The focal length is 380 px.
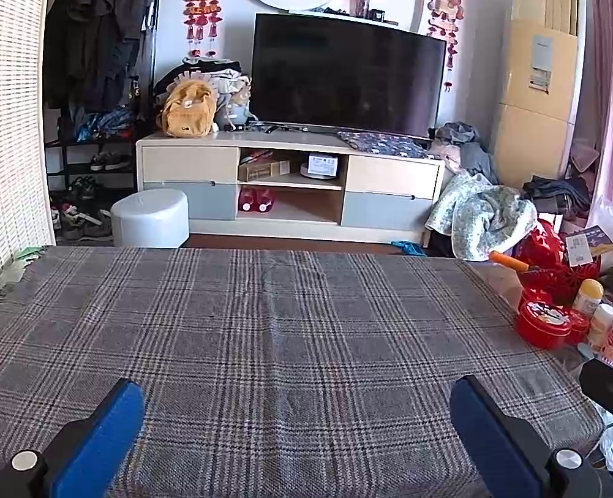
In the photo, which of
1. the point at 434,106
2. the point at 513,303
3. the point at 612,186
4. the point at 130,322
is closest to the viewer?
the point at 130,322

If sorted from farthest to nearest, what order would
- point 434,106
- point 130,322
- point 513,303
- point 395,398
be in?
1. point 434,106
2. point 513,303
3. point 130,322
4. point 395,398

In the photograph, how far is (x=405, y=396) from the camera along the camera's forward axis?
43.3 cm

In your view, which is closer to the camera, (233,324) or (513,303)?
(233,324)

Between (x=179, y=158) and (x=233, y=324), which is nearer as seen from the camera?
(x=233, y=324)

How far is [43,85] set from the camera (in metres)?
1.577

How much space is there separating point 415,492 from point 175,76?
6.354ft

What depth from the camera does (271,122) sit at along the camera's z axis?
1.962 metres

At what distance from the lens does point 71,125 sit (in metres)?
1.703

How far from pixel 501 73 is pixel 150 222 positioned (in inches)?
82.33

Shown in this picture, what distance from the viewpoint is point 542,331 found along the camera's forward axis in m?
0.527

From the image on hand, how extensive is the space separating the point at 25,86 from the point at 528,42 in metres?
2.246

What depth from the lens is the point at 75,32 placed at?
1367mm

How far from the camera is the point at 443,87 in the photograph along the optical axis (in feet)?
6.764

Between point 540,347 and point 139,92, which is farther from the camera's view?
point 139,92

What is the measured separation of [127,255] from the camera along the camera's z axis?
2.301 ft

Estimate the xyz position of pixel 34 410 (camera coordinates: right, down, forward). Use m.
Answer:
(-0.319, 0.183, 0.326)

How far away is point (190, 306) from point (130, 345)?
126 mm

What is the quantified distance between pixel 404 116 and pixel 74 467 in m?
2.201

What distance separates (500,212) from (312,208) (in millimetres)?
973

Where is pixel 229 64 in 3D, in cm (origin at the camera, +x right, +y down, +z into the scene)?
(-38.9, -96.2, 176.6)

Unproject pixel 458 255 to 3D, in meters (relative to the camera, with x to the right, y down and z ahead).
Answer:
(0.741, 0.025, 1.741)

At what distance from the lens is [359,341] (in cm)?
52.8
